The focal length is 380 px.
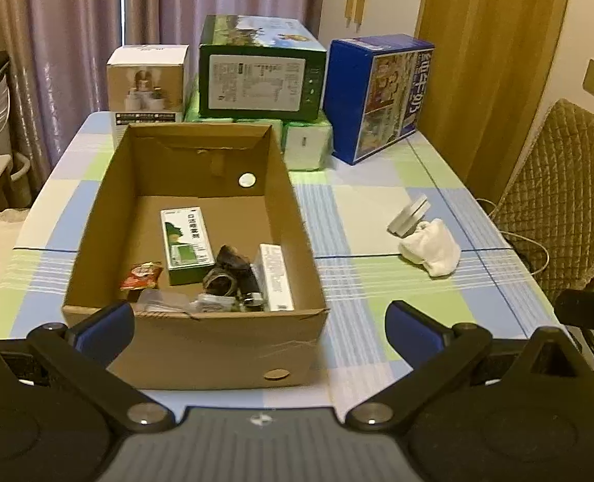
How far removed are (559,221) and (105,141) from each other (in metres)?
1.124

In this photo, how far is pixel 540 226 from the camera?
940mm

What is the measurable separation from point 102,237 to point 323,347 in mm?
272

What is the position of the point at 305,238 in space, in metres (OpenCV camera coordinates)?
(0.008, -0.002, 0.363)

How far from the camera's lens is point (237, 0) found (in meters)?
1.295

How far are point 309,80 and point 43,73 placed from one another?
1381mm

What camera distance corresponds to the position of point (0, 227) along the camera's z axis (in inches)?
31.61

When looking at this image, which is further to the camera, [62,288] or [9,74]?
[9,74]

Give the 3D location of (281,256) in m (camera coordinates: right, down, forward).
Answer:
(-0.018, 0.019, 0.461)

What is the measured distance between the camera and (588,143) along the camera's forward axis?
766mm

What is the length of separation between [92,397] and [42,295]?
1.436 feet

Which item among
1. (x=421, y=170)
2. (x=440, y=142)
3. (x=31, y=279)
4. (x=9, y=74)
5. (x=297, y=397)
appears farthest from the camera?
(x=9, y=74)

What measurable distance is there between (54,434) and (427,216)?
65.4 cm

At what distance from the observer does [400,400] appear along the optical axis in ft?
0.222

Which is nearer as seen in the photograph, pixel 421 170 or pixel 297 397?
pixel 297 397

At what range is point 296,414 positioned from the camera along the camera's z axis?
63 mm

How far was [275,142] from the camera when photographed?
51.1cm

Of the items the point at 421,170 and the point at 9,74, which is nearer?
the point at 421,170

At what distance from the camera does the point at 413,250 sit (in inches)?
20.82

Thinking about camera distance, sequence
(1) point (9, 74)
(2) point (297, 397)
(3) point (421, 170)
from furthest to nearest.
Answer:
(1) point (9, 74) > (3) point (421, 170) > (2) point (297, 397)

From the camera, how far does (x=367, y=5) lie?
986mm

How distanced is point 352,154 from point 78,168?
1.675 ft

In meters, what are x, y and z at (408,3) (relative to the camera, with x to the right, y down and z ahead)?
(0.285, -0.565, 0.777)
